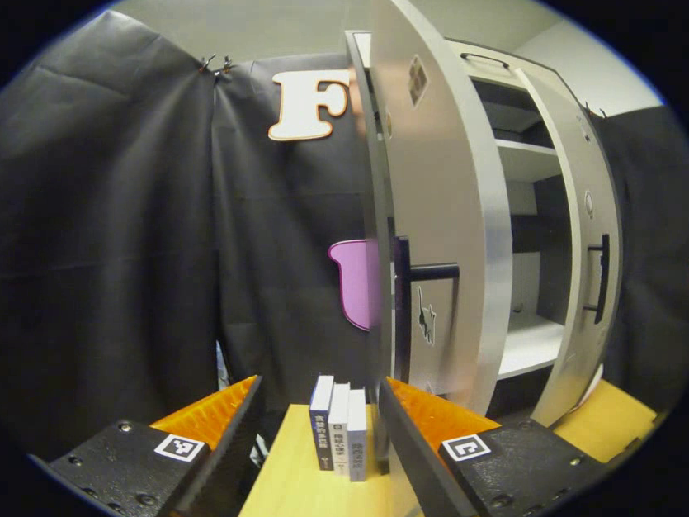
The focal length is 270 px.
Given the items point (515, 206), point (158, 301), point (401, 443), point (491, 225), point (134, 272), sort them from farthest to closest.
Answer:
1. point (515, 206)
2. point (158, 301)
3. point (134, 272)
4. point (491, 225)
5. point (401, 443)

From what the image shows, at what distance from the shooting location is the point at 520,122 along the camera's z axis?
1.663 ft

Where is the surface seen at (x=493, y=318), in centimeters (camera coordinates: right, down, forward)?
(7.1, 3.1, 10.7)

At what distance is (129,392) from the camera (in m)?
0.283

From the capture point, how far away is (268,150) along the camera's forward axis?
2.232 ft

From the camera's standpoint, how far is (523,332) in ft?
1.765

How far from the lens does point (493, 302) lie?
10.7cm

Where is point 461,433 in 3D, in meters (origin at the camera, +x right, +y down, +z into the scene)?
(0.047, 0.075, 0.072)

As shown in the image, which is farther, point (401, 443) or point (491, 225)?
point (491, 225)

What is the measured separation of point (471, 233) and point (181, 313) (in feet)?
1.895

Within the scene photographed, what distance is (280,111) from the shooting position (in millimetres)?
655

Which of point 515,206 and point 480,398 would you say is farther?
point 515,206

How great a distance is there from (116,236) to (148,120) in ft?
1.027

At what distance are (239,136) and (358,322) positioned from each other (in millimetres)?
718

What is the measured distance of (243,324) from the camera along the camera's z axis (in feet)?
2.201

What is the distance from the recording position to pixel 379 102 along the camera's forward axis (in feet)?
1.061

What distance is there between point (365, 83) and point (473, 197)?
359 mm

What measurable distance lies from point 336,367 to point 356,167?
674 mm

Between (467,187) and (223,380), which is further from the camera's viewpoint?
(223,380)

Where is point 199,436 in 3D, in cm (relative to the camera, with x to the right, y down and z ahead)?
(-5.3, 7.6, 6.6)

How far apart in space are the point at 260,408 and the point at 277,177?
27.04 inches

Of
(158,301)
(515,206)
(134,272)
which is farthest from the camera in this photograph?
(515,206)

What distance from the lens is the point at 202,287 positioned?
1.886ft
